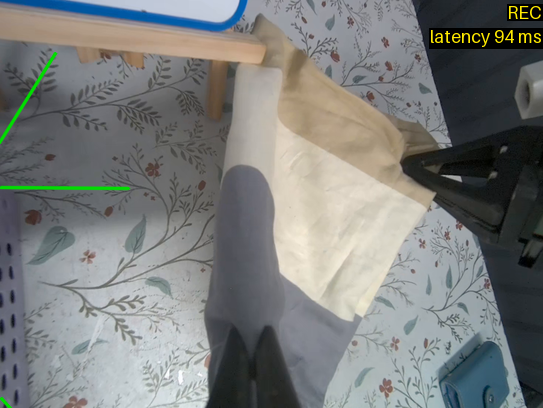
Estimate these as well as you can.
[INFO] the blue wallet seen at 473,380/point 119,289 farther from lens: The blue wallet seen at 473,380.
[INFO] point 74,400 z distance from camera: 17.4 centimetres.
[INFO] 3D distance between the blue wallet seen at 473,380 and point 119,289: 42.5 centimetres.
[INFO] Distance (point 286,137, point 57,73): 20.7 centimetres.
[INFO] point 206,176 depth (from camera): 24.5 centimetres.
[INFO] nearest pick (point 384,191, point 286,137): Point 286,137.
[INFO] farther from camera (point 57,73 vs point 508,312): Point 508,312.
